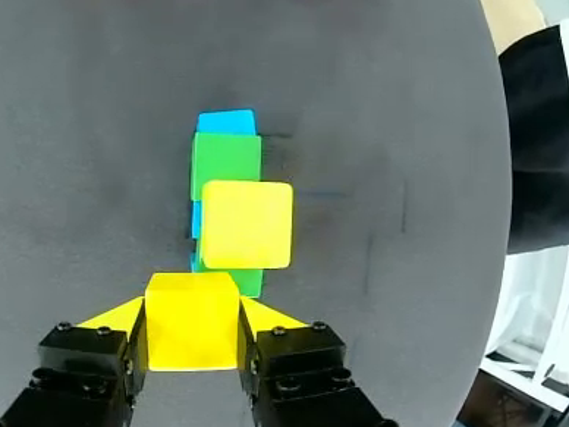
**In terms of distance from the camera, does the held yellow cube located at x=191, y=323 exceed the blue cubes located at x=226, y=121?**
no

**Where along the depth axis is the placed yellow cube located at x=245, y=223, counting from the camera, in centimeters? Tell me briefly.**
Around 10.5 cm.

**What depth does the camera see the green cubes located at x=226, y=165 at, in centimeters? Tell me briefly.**
12.8 cm.

